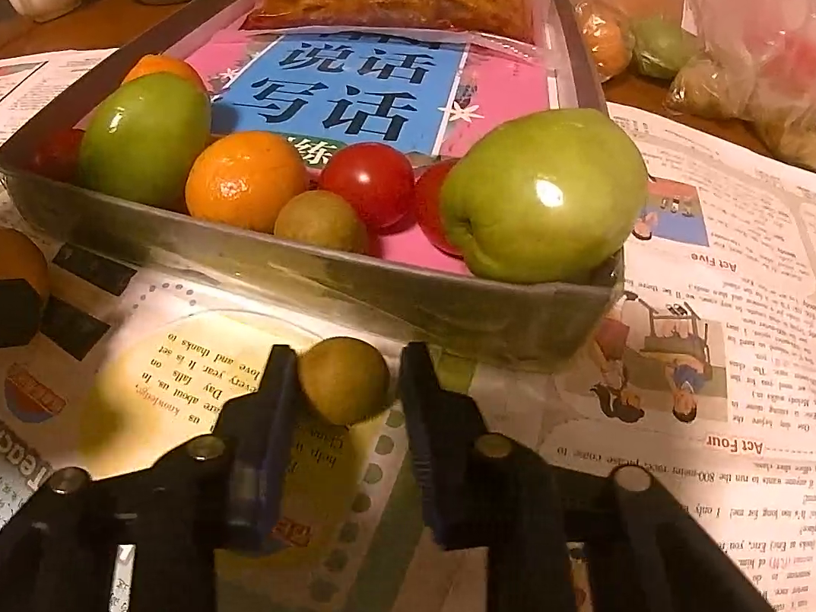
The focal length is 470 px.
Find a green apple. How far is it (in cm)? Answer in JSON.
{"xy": [544, 197], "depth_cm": 8.8}
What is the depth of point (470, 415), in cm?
9.0
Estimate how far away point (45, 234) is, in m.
0.172
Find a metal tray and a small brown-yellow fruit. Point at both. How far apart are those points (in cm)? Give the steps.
Metal tray: pixel (531, 328), depth ≈ 10.8 cm
Small brown-yellow fruit: pixel (341, 372), depth ≈ 10.8 cm
Gap in the image plane ≈ 4.8 cm
Depth gap = 10.8 - 10.8 = 0.0 cm
Distance = √(gap in the image plane² + depth gap²) = √(4.8² + 0.0²) = 4.8 cm
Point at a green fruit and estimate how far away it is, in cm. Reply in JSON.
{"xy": [143, 139], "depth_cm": 13.3}
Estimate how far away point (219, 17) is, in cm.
28.0
